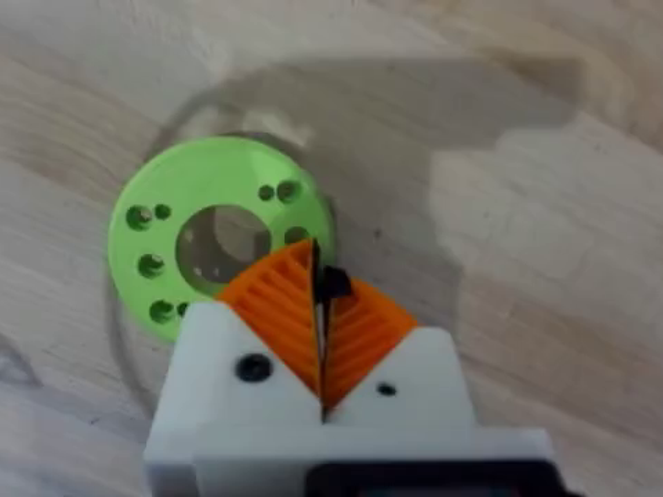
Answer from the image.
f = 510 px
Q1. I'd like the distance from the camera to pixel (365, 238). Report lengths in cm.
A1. 25.0 cm

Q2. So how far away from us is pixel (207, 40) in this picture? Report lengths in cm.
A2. 22.2 cm

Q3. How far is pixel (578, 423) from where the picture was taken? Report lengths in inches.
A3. 11.2 in

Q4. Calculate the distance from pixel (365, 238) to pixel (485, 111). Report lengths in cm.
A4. 8.2 cm

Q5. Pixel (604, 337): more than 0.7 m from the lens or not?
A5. no

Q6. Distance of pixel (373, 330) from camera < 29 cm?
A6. yes

